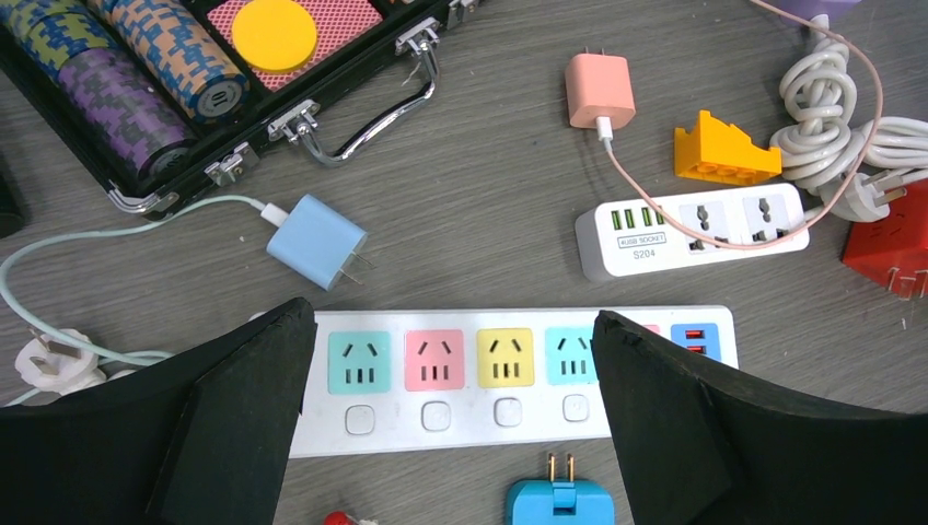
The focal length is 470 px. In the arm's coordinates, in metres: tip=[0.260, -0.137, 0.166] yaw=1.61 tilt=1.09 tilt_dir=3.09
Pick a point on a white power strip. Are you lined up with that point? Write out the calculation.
White power strip: at (442, 377)
Where the gripper would land if lowered vertically: (420, 340)
Gap right in the picture ≈ 0.013 m
Gap up in the picture ≈ -0.021 m
Picture right, in the arm's axes = (cos(yaw), sin(yaw)) = (cos(1.61), sin(1.61)) = (-0.039, 0.999)
Picture up, in the arm's axes = (-sin(yaw), cos(yaw)) = (-0.999, -0.039)
Move = gap right × picture right + gap up × picture up = 0.013 × (-0.039, 0.999) + (-0.021) × (-0.999, -0.039) = (0.020, 0.014) m
New position = tip + move = (0.260, -0.137) + (0.020, 0.014) = (0.280, -0.123) m
Length of the move = √(0.020² + 0.014²) = 0.024 m
Lined up (within 0.02 m)? 0.024 ≥ 0.02, so no
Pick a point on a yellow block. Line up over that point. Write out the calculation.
Yellow block: at (717, 155)
Where the gripper would land if lowered vertically: (420, 340)
Gap right in the picture ≈ 0.202 m
Gap up in the picture ≈ 0.126 m
Picture right, in the arm's axes = (cos(yaw), sin(yaw)) = (cos(1.61), sin(1.61)) = (-0.039, 0.999)
Picture up, in the arm's axes = (-sin(yaw), cos(yaw)) = (-0.999, -0.039)
Move = gap right × picture right + gap up × picture up = 0.202 × (-0.039, 0.999) + 0.126 × (-0.999, -0.039) = (-0.134, 0.197) m
New position = tip + move = (0.260, -0.137) + (-0.134, 0.197) = (0.126, 0.060) m
Length of the move = √((-0.134)² + 0.197²) = 0.238 m
Already lined up (within 0.02 m)? 0.238 ≥ 0.02, so no
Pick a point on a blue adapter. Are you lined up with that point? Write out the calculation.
Blue adapter: at (555, 502)
Where the gripper would land if lowered vertically: (420, 340)
Gap right in the picture ≈ 0.084 m
Gap up in the picture ≈ -0.095 m
Picture right, in the arm's axes = (cos(yaw), sin(yaw)) = (cos(1.61), sin(1.61)) = (-0.039, 0.999)
Picture up, in the arm's axes = (-sin(yaw), cos(yaw)) = (-0.999, -0.039)
Move = gap right × picture right + gap up × picture up = 0.084 × (-0.039, 0.999) + (-0.095) × (-0.999, -0.039) = (0.092, 0.088) m
New position = tip + move = (0.260, -0.137) + (0.092, 0.088) = (0.352, -0.049) m
Length of the move = √(0.092² + 0.088²) = 0.127 m
Lined up (within 0.02 m)? 0.127 ≥ 0.02, so no
